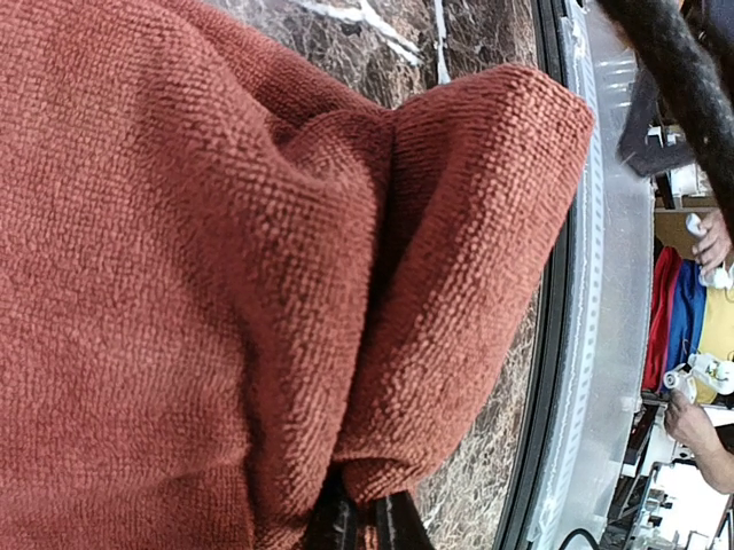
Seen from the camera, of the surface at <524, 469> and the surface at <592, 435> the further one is the surface at <592, 435>.
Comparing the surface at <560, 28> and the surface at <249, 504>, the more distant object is the surface at <560, 28>.
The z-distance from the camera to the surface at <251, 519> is 7.2 cm.
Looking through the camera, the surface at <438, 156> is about 6.8 cm away.
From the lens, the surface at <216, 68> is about 5.7 cm away.
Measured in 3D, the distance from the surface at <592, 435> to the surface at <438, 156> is 35.4 cm.
